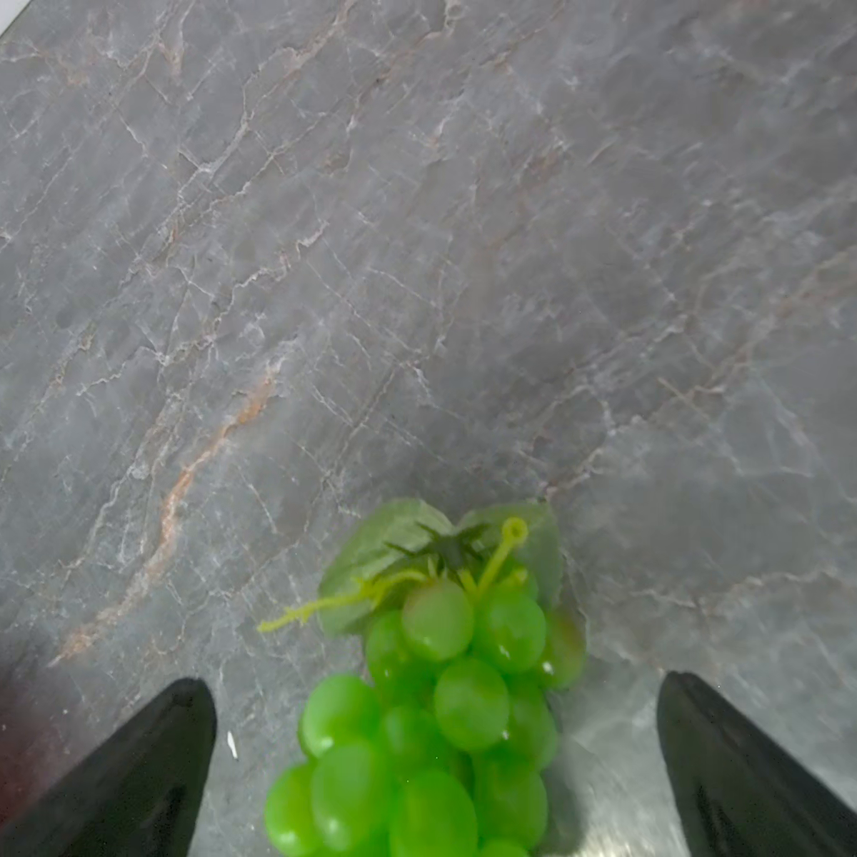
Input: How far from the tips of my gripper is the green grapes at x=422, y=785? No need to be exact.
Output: 0.02 meters
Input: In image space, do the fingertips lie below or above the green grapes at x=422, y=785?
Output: above
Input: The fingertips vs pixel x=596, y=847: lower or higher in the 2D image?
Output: higher
